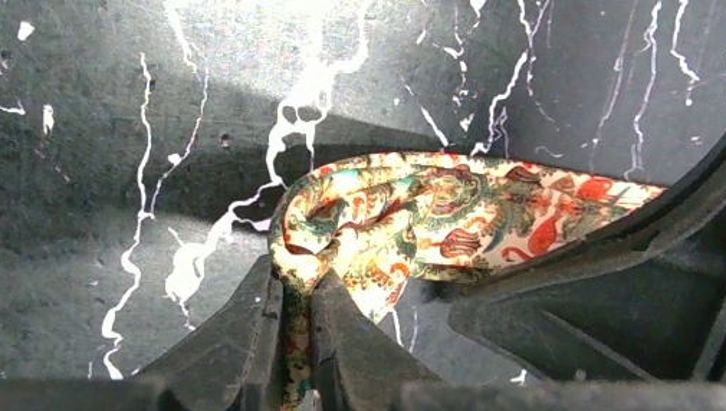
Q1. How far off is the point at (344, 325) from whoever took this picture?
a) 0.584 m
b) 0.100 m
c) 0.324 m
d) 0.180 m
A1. b)

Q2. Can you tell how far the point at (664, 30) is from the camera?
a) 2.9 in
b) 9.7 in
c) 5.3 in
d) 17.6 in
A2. b)

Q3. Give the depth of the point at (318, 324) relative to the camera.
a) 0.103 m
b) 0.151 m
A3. a)

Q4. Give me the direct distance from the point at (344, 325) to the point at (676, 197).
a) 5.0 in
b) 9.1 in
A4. a)

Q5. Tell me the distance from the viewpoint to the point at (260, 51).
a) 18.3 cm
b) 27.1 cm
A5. a)

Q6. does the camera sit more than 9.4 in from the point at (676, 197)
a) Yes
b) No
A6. b)

